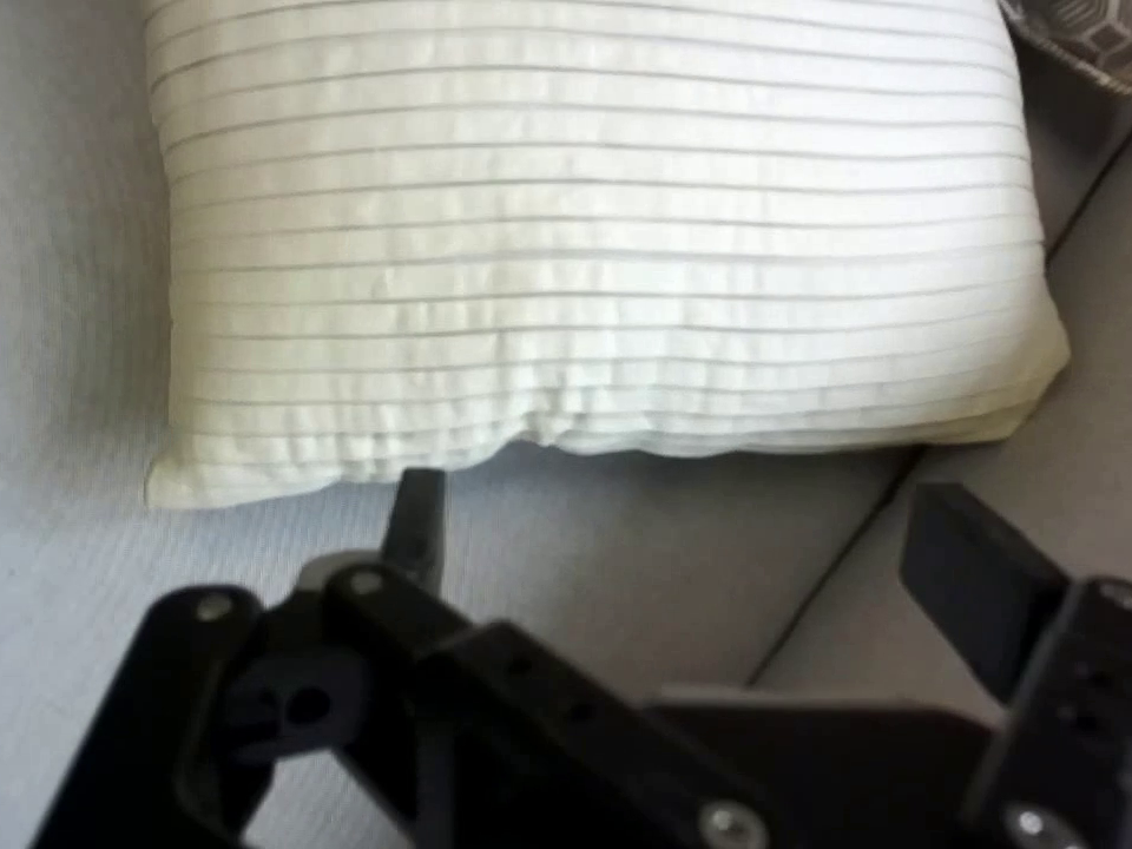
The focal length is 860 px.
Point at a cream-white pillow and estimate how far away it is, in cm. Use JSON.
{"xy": [591, 261], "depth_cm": 33.1}
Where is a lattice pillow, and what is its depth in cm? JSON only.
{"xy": [1119, 37], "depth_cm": 43.9}
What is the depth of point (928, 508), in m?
0.153
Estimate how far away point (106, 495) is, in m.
0.406
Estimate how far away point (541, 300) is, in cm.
33.4
